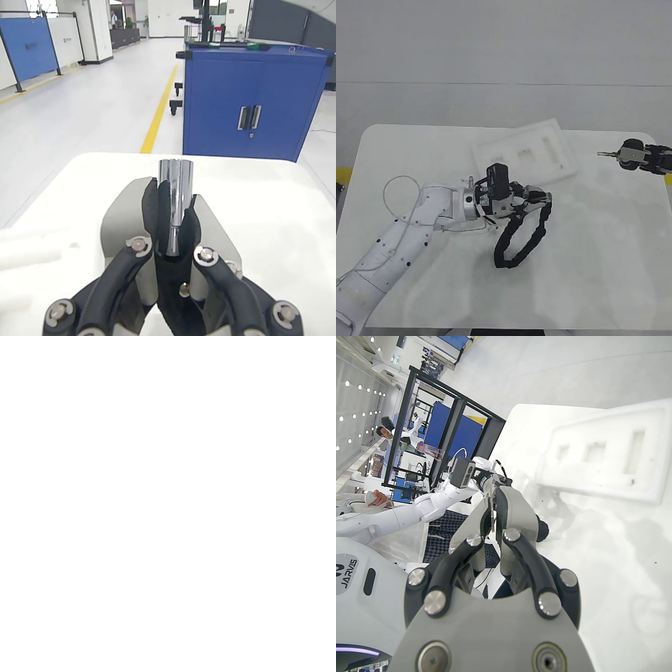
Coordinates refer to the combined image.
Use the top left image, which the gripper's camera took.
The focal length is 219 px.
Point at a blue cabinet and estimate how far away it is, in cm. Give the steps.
Position in the image: (256, 102)
Endpoints: (184, 96), (317, 104)
Apparent size = √((317 − 184)² + (104 − 96)²) = 133 px
Physical size ≈ 62.1 cm
Distance from the camera = focal length × physical size / apparent size = 219 × 62.1 / 133 = 102.3 cm
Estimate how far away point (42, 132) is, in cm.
223.6
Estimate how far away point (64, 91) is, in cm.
353.4
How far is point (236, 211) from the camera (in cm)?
41.7
